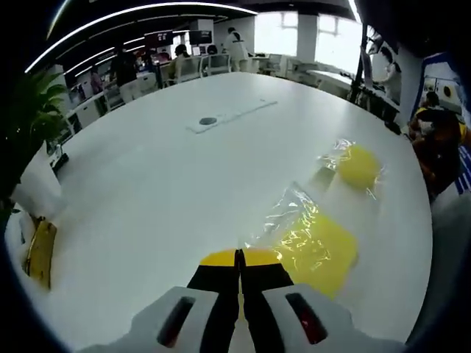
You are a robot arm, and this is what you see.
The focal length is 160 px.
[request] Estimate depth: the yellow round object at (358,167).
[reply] approximately 0.184 m
